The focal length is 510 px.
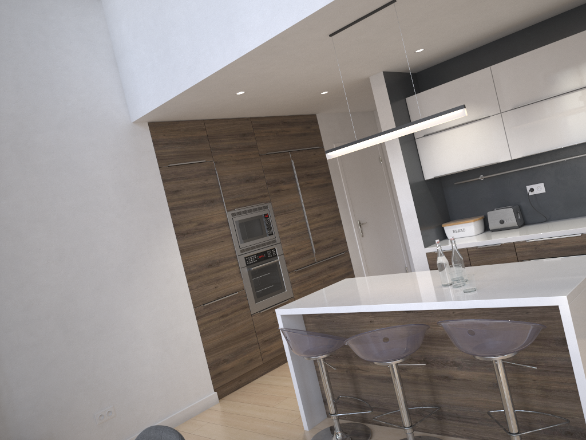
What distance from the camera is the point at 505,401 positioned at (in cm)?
235

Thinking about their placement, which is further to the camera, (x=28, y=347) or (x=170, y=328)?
(x=170, y=328)

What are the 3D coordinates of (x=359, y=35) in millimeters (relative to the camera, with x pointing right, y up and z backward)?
(445, 1229, -3390)

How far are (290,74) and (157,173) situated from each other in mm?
1415

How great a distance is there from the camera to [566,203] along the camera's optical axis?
4.30 m

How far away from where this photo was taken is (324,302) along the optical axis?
328cm

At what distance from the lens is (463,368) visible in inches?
109

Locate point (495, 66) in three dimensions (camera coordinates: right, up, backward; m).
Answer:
(1.67, 1.26, -4.18)

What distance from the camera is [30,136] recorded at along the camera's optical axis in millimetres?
3655

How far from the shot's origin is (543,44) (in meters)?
4.20

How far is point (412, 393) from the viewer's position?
3.04m

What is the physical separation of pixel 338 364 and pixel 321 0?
2257mm

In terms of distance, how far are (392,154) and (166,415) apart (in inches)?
116

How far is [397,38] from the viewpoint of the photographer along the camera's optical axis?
367 centimetres

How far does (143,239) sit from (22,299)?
1.02m

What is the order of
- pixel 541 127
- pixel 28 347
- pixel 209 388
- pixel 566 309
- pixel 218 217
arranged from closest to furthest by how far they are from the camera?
pixel 566 309 → pixel 28 347 → pixel 541 127 → pixel 209 388 → pixel 218 217

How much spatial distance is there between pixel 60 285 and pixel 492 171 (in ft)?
12.4

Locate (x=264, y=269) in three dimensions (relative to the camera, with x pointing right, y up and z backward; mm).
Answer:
(-645, -1127, -11552)

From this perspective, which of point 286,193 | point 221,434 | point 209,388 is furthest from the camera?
point 286,193

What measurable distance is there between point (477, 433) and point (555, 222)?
2.26m

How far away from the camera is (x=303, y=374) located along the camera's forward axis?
3.48 meters

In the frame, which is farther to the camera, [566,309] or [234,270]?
[234,270]

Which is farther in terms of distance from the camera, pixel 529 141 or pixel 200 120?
pixel 200 120
